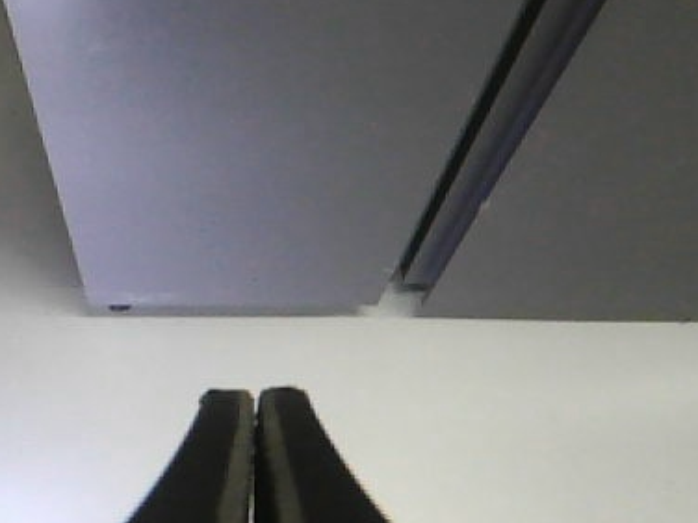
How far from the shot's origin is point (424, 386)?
3.912ft

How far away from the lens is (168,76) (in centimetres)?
71.6

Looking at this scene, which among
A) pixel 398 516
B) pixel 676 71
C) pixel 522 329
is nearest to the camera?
pixel 676 71

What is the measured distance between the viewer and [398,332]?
1.22 m

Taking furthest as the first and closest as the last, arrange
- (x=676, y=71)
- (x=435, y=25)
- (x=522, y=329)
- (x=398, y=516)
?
(x=522, y=329) > (x=398, y=516) > (x=676, y=71) > (x=435, y=25)

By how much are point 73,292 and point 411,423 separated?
1.537ft

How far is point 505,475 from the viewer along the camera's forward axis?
116.0cm

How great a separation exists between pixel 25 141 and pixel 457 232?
25.23 inches

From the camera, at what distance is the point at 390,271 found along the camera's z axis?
1.09m

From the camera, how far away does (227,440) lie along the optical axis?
102 millimetres

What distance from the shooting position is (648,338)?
126.7 cm

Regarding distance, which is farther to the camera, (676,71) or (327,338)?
(327,338)

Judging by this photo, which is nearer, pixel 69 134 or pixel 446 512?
pixel 69 134

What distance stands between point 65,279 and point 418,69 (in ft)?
2.15

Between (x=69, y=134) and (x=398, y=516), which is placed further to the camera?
(x=398, y=516)

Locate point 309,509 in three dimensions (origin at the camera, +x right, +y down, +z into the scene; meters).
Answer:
(-0.004, 0.023, 0.088)

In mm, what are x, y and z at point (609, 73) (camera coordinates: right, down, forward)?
(207, -152, 759)

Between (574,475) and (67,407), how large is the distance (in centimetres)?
62.8

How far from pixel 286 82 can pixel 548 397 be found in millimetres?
644

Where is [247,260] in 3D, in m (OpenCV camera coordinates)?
(-0.116, -0.001, 1.041)

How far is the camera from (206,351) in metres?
1.18

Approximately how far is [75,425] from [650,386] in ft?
2.40

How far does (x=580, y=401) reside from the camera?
1213mm
